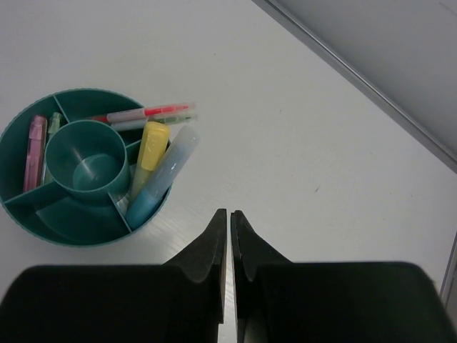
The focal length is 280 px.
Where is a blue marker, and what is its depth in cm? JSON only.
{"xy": [183, 146], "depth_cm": 25.2}
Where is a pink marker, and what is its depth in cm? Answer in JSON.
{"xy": [37, 135], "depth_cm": 25.6}
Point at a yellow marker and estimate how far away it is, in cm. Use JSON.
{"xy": [156, 132], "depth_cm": 25.7}
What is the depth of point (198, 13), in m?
0.441
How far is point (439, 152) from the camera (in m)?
0.561
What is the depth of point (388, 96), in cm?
55.5
